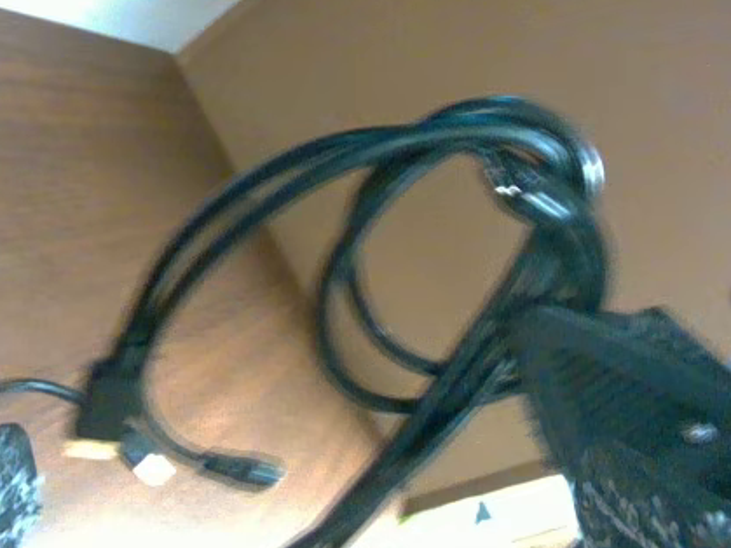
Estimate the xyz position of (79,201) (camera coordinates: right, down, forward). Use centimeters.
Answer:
(-29.4, -7.4, 55.7)

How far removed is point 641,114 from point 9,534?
0.839 meters

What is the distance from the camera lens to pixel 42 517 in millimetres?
385

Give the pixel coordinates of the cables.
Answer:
[283,192]

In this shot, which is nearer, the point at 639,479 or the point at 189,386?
the point at 639,479

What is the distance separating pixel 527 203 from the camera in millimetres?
156

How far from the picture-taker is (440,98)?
0.824 m

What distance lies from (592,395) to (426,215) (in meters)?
0.694

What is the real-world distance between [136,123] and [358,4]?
368 millimetres

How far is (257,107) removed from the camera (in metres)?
0.890

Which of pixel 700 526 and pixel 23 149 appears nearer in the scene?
pixel 700 526

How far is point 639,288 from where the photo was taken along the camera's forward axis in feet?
2.661

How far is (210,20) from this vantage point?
2.815ft

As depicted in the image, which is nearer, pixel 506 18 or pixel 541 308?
pixel 541 308

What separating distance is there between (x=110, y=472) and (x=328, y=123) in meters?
0.596

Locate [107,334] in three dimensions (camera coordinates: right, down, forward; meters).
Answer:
(-0.242, 0.056, 0.512)

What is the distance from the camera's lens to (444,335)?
2.930 feet

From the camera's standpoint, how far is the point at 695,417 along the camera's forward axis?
0.590 feet
